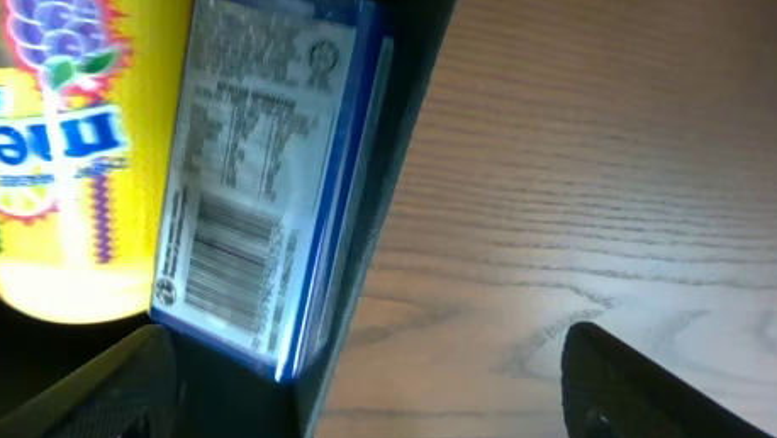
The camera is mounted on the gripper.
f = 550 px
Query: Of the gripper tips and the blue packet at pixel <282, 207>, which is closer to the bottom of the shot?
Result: the gripper tips
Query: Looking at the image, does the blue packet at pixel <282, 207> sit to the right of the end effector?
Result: no
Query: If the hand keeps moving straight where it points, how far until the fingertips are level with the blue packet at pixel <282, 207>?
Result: 0.022m
